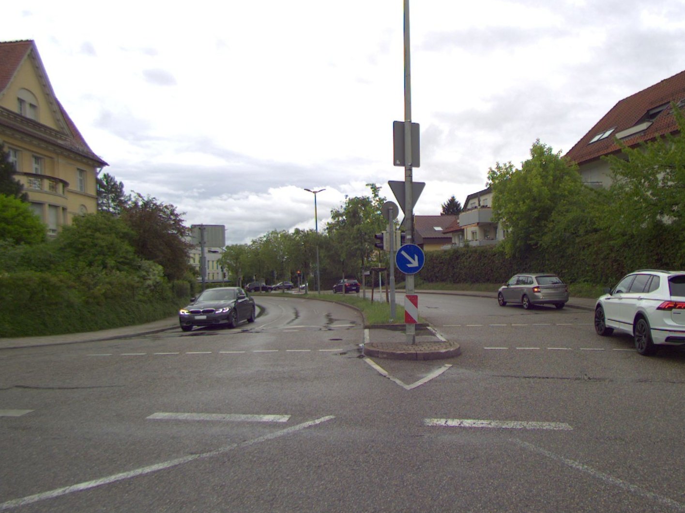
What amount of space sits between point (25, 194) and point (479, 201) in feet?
114

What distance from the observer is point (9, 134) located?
2909cm

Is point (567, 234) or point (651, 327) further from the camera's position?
point (567, 234)

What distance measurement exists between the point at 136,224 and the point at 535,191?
74.6 ft

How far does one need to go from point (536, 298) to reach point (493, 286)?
1373cm

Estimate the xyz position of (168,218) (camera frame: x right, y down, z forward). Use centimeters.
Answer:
(-915, -194, 2582)

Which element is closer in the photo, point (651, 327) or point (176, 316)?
point (651, 327)

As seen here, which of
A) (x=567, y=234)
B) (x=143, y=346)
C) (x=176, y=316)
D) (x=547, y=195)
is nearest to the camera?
(x=143, y=346)

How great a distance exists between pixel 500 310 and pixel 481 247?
63.8 feet

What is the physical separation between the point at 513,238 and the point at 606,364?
79.3ft

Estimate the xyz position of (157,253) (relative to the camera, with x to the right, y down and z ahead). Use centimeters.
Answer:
(-898, -12, 2382)

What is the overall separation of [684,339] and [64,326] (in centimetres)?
1641

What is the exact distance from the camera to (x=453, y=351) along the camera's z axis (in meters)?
8.79

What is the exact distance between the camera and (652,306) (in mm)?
8657

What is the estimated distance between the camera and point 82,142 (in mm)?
37025

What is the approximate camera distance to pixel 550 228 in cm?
2690

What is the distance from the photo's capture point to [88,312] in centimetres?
1647

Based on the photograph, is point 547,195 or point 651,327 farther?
point 547,195

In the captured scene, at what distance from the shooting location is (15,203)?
21600mm

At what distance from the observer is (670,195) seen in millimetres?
16599

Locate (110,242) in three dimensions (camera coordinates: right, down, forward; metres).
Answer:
(-10.31, -0.58, 21.87)

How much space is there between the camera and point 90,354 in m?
8.96

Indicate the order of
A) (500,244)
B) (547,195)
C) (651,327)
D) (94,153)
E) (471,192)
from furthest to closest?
1. (471,192)
2. (94,153)
3. (500,244)
4. (547,195)
5. (651,327)
